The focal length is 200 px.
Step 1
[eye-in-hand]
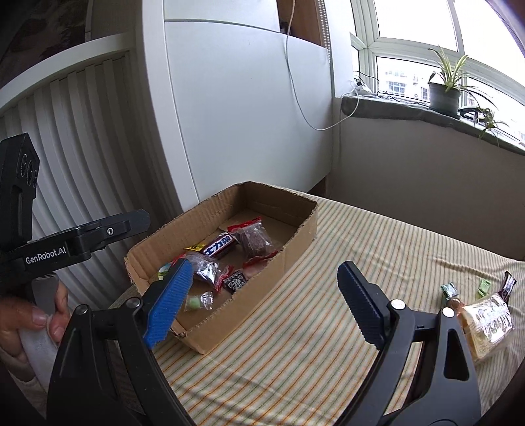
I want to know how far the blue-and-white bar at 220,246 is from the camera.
29.6 centimeters
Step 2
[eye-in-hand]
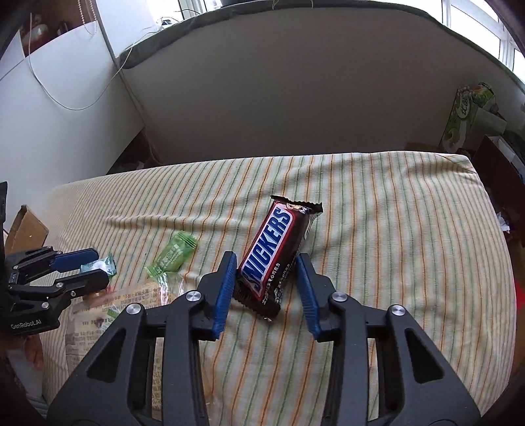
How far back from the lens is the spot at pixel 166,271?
13.2 centimeters
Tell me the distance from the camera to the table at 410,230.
11.9 centimeters
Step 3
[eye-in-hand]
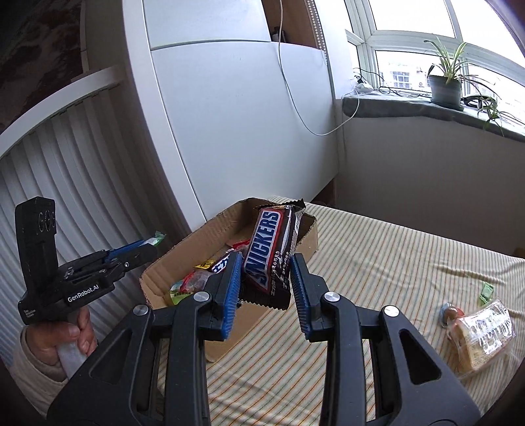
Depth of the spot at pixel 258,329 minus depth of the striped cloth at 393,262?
-3.5 centimeters
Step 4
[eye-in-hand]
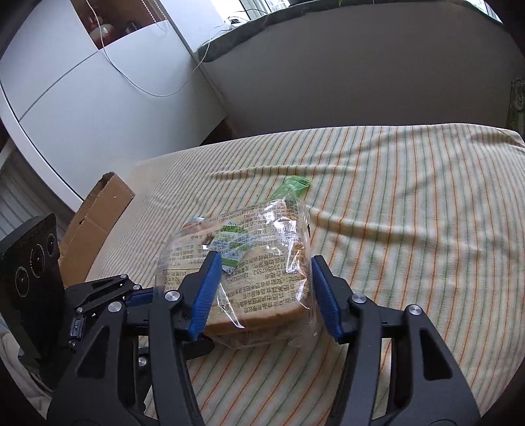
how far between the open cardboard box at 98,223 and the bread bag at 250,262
34.4 centimeters
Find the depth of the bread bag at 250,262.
10.8 centimeters
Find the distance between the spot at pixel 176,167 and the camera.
32.7 centimeters
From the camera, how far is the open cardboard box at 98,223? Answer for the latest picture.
28.2 centimeters
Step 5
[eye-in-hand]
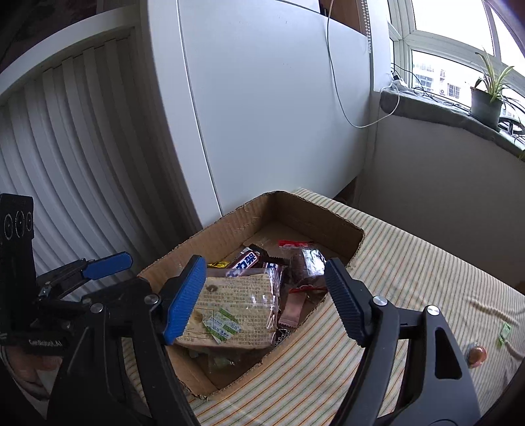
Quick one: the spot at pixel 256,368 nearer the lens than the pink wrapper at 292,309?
Yes
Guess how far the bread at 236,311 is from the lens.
17.6 centimeters
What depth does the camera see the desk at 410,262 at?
24.0 centimeters
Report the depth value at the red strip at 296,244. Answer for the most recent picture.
26.3 centimeters
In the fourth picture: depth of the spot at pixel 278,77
55.4 centimeters
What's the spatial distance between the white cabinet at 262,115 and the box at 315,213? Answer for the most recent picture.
17.1 centimeters
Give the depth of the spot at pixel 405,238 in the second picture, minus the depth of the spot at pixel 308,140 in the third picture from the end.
-48.6 centimeters
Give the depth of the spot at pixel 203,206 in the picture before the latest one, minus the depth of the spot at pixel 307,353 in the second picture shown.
13.2 centimeters
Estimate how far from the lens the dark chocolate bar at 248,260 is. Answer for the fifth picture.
26.4 centimeters
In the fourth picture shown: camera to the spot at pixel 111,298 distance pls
11.9 centimeters
